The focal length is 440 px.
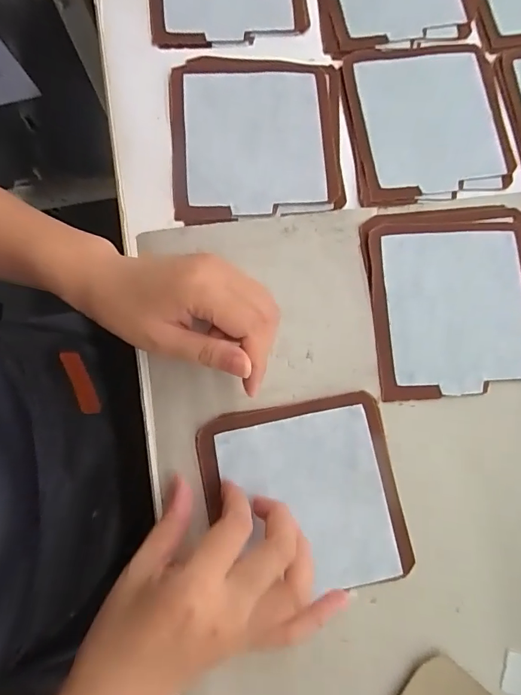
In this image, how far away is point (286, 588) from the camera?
24.0 cm

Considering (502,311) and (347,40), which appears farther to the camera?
(347,40)

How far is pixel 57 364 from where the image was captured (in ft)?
1.347

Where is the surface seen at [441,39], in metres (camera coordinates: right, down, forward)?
(0.156, -0.261, 0.375)

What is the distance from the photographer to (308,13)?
0.382 meters

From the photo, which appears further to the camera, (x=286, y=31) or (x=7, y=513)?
(x=286, y=31)

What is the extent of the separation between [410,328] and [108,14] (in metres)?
0.357

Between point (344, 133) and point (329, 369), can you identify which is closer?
point (329, 369)

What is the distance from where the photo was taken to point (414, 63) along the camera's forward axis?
1.200 ft

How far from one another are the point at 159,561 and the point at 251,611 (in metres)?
0.060

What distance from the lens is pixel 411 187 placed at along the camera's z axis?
1.131 ft

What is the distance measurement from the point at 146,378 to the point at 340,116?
0.857ft

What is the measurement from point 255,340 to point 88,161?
3.298ft

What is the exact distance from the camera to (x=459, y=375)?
1.028ft

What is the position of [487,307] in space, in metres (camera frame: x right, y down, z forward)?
(0.172, -0.029, 0.323)

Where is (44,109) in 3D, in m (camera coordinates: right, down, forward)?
(-0.454, -0.501, 0.968)

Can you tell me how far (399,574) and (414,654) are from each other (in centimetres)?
5.1

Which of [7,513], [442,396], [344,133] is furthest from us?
[344,133]

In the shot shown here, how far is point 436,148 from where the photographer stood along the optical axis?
34.6 centimetres

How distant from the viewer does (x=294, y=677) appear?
0.888 ft

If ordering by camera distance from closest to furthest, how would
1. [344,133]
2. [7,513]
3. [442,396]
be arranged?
[7,513], [442,396], [344,133]

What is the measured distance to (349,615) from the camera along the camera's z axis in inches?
11.21

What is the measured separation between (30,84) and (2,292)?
1.227ft
